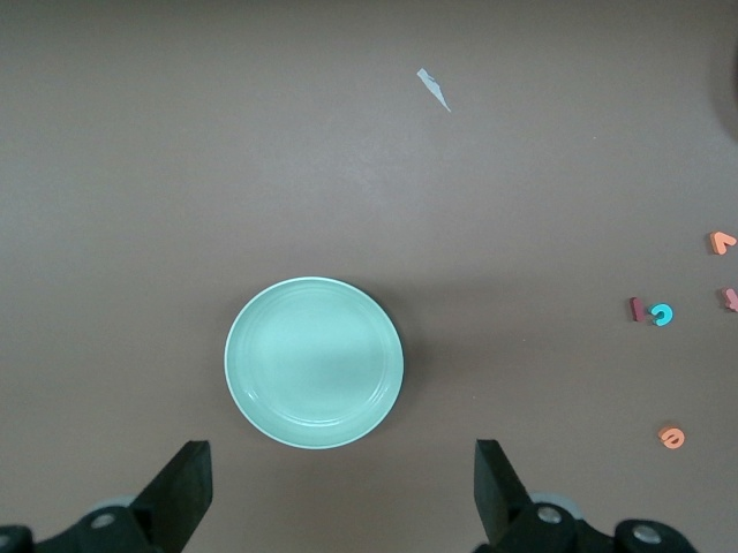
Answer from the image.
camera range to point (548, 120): 48 cm
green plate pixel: (315, 361)
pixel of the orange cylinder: no orange cylinder in view
